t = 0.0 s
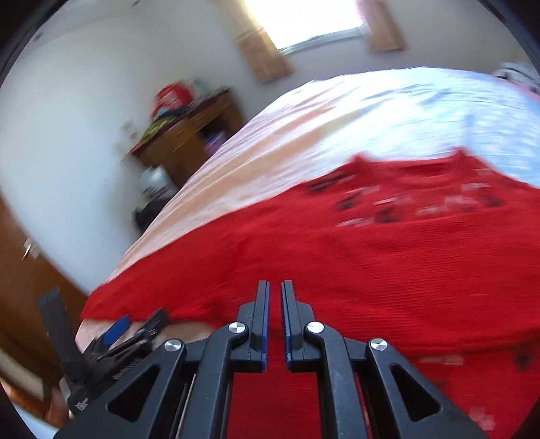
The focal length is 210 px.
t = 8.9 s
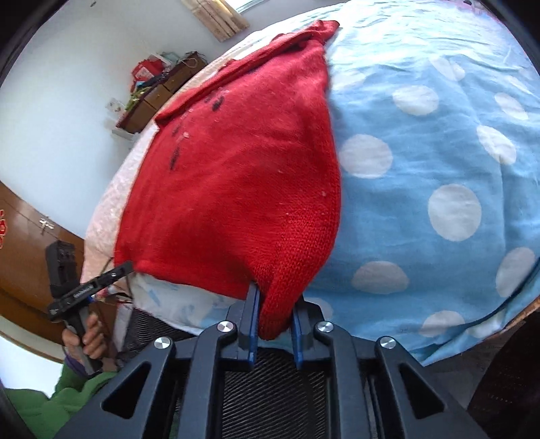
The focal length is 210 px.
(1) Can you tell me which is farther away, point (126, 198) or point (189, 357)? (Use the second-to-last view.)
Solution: point (126, 198)
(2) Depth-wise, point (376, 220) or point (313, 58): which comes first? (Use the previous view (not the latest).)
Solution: point (376, 220)
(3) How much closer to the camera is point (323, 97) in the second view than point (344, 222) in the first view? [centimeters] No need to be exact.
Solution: 9 cm
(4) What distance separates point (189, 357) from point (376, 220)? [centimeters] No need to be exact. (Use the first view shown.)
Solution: approx. 20 cm
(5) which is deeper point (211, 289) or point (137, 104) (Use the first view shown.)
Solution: point (137, 104)
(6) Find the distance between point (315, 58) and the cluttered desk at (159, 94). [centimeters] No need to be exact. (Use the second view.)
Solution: approx. 198 cm
